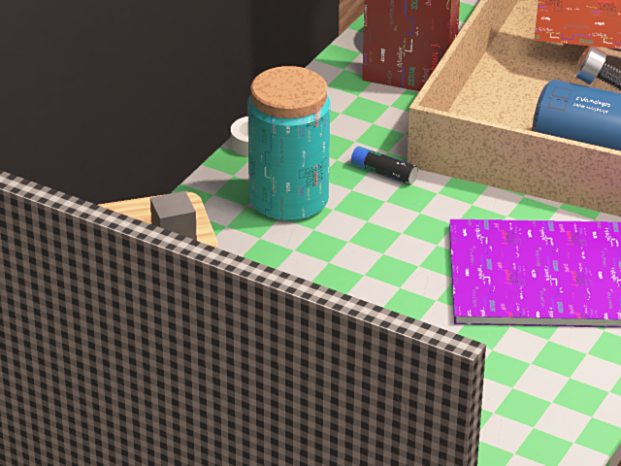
the depth at the surface at (x=182, y=194)? In cm, please.
Answer: approx. 199 centimeters
From the viewpoint of this shot, is the cube seen at (x=175, y=214) under 500 centimeters away?
Answer: yes
Checking: how far is the jar seen at (x=288, y=143) from my camera right now? In cm, please.
Answer: approx. 214 centimeters
